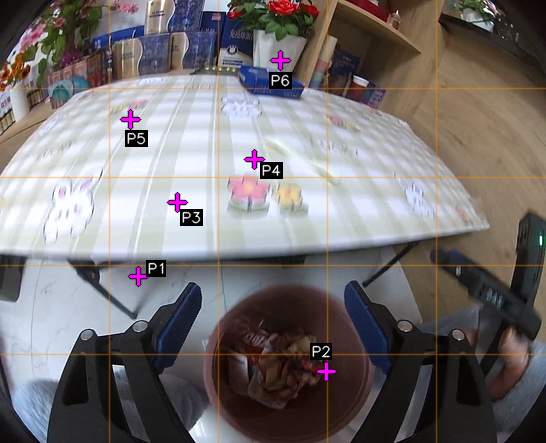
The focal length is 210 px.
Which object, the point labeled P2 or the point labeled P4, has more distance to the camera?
point labeled P2
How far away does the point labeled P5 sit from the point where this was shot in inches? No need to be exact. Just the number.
10
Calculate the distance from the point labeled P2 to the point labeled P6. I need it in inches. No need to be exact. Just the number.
33
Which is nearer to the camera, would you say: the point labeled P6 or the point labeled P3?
point labeled P3
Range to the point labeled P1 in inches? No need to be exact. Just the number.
22
